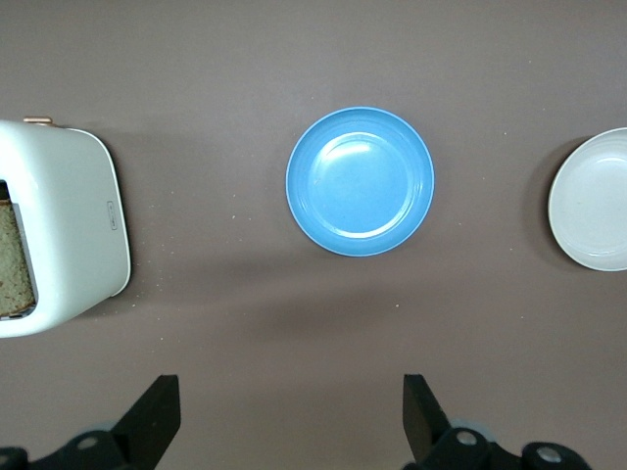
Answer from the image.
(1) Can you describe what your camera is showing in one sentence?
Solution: A white toaster with a slice of bread in it, a blue plate and a white plate sit on a grey-brown surface, with my two black gripper fingers at the bottom of the view.
(2) How far back from the lens is the surface at (x=54, y=445)? Round it.
Solution: The camera is 59 cm from the surface at (x=54, y=445).
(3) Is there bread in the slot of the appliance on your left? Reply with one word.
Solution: Yes
(4) How far does the blue plate at (x=361, y=180) sit from the toaster at (x=58, y=229)? Round it.
Solution: Roughly 36 cm.
(5) Who's closer to the camera, the surface at (x=106, y=89) or the toaster at (x=58, y=229)?
Solution: The toaster at (x=58, y=229), I think.
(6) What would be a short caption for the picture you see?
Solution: Toaster and two plates on a table
(7) Tell me the distance from the camera to the blue plate at (x=361, y=180). Round it.
Solution: The camera is 52 cm from the blue plate at (x=361, y=180).
